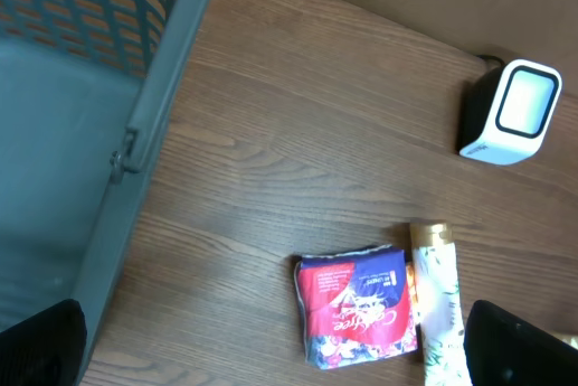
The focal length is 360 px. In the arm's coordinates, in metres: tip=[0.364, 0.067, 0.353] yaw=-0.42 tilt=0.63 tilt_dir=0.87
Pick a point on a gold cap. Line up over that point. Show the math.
Gold cap: pixel (429, 234)
Spot straight below the gripper: (207, 262)
Error right in the picture ≈ 0.263 m
Error up in the picture ≈ 0.037 m
Picture right, in the arm's axes = (cos(yaw), sin(yaw)) = (cos(-0.42), sin(-0.42)) = (0.913, -0.408)
Picture up, in the arm's axes = (-sin(yaw), cos(yaw)) = (0.408, 0.913)
Move = error right × picture right + error up × picture up = 0.263 × (0.913, -0.408) + 0.037 × (0.408, 0.913) = (0.255, -0.074) m
Goal = tip + move = (0.364, 0.067) + (0.255, -0.074) = (0.619, -0.007) m
Length of the move = √(0.255² + (-0.074)²) = 0.266 m
Lined up to begin with (within 0.02 m)? 0.266 ≥ 0.02, so no
